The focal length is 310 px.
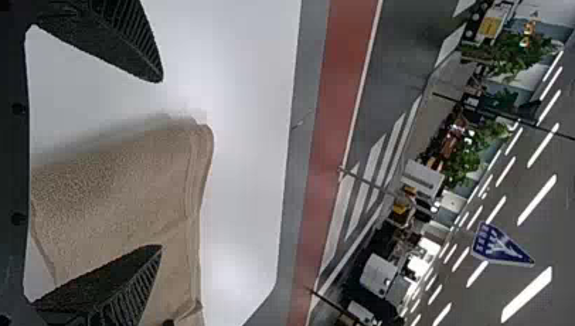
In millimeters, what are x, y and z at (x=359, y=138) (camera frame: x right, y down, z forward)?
(897, -311, 3855)

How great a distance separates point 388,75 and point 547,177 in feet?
14.857

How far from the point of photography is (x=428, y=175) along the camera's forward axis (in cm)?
743.6

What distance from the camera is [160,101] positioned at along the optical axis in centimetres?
32.6

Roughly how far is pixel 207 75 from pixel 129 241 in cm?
21.1

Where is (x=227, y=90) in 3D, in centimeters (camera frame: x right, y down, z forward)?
(-7.7, -9.3, 39.2)

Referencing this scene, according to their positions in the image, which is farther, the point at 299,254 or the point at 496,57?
the point at 496,57

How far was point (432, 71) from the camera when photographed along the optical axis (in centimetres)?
618.5

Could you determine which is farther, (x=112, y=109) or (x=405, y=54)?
(x=405, y=54)

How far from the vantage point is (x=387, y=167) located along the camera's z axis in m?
6.233

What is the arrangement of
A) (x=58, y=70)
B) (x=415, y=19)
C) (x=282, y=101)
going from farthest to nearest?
(x=415, y=19)
(x=282, y=101)
(x=58, y=70)

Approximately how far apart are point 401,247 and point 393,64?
6.891 m

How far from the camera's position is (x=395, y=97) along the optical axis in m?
4.535

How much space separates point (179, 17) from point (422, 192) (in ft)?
25.957

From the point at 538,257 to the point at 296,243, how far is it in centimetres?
378.9

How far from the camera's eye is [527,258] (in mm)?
2680

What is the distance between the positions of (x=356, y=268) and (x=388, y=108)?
5.200 meters

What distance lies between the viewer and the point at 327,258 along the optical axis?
208.53 inches

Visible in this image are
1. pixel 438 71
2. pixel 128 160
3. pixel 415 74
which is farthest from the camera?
pixel 438 71

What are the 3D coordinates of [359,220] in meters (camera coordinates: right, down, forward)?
(1.444, 1.159, 6.199)

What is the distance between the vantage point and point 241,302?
0.714 meters

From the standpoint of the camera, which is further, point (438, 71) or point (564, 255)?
point (438, 71)

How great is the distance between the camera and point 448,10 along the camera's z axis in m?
5.050
